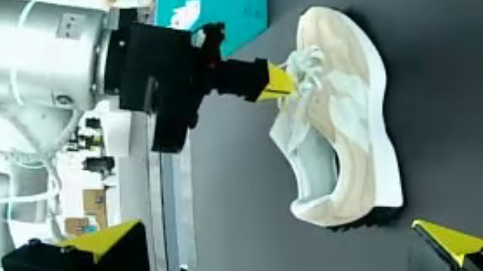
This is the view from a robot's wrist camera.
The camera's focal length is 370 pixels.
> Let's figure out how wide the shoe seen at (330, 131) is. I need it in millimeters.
128 mm
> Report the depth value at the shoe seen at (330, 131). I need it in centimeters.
39.0 cm
